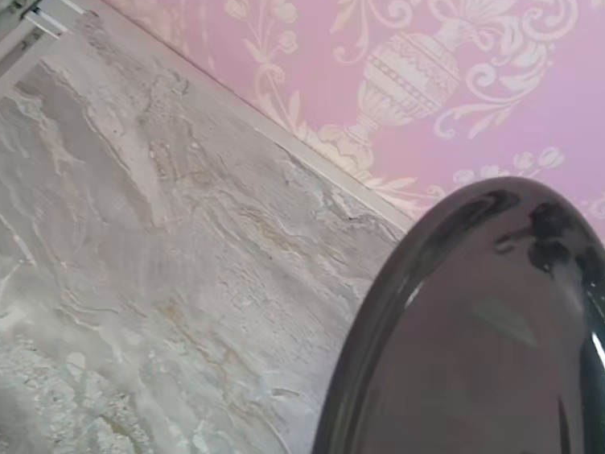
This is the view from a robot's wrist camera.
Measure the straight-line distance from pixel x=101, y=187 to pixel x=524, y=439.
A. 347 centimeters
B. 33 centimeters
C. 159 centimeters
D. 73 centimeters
B
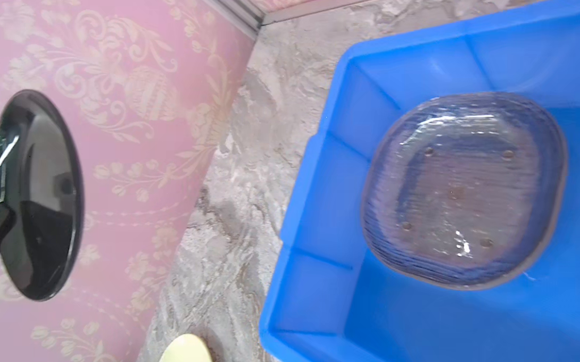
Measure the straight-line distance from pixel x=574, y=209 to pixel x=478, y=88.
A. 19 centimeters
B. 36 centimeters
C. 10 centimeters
C
